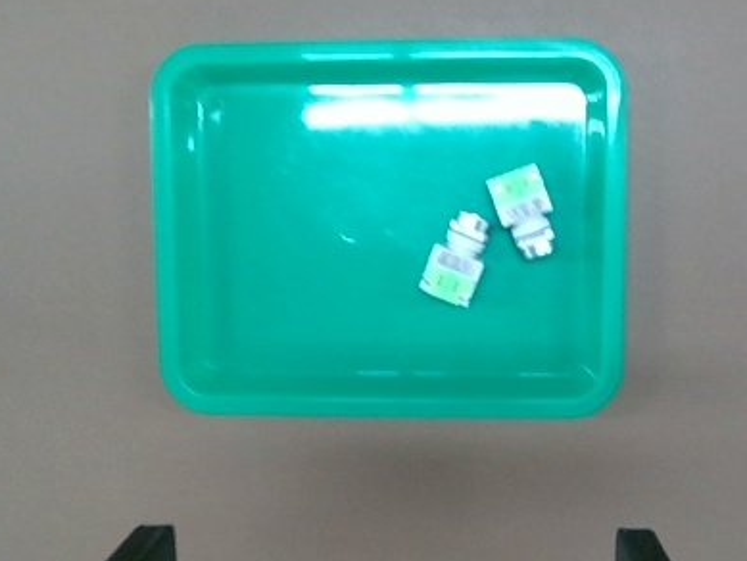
Measured left/right from the fingertips, the green tray seen at x=250, y=294 sits 14 cm to the left.
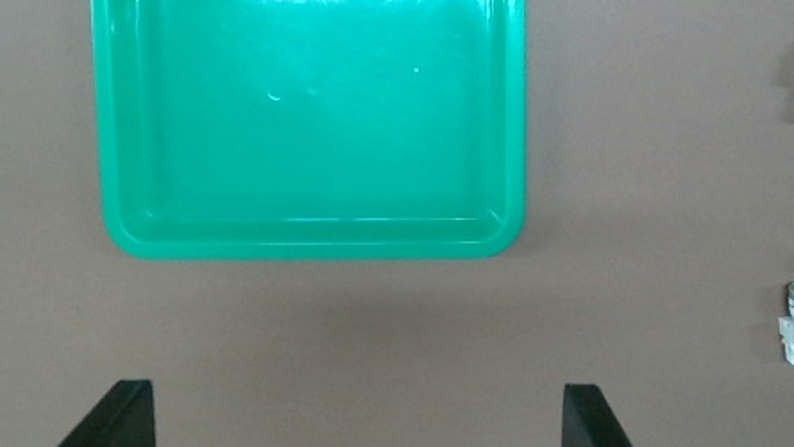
Measured left/right from the fingertips, the green tray seen at x=310, y=86 sits 7 cm to the left.
